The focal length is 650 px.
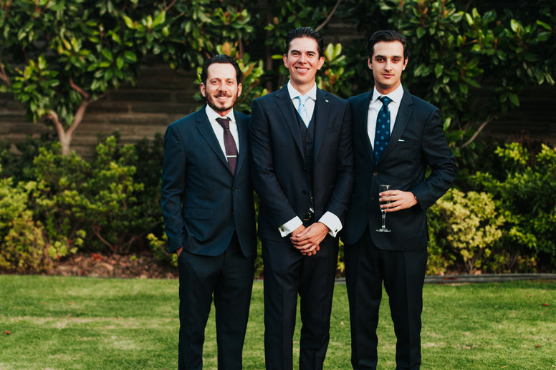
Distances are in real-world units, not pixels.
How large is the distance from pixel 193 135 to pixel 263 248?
0.77 m

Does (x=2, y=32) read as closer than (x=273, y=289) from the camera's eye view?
No

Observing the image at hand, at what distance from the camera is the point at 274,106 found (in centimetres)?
379

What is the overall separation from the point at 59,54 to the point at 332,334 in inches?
210

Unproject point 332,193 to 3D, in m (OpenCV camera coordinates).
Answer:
(0.32, 0.05, 3.77)

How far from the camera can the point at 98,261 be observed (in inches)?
338

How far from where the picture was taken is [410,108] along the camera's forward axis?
3795mm

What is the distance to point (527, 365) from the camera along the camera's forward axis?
188 inches

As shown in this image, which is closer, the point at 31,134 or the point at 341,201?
the point at 341,201

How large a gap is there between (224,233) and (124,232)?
5223 mm

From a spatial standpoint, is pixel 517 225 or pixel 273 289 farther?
pixel 517 225

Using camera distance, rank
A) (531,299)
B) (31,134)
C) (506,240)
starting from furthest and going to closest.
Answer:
(31,134) → (506,240) → (531,299)

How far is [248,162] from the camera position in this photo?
12.6 feet

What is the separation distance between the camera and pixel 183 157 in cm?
380

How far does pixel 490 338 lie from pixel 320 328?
2381 millimetres

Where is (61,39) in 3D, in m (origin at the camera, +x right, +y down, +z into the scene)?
(-2.79, -1.88, 8.65)

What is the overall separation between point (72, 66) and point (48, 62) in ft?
2.20

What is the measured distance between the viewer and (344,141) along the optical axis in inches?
150

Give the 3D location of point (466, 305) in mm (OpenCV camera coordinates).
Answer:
(1931, 1231, 6577)

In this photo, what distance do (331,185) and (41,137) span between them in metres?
6.95

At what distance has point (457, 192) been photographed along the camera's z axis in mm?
7881

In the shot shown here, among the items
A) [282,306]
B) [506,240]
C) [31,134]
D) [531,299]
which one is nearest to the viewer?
[282,306]

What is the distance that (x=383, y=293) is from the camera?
23.8 ft
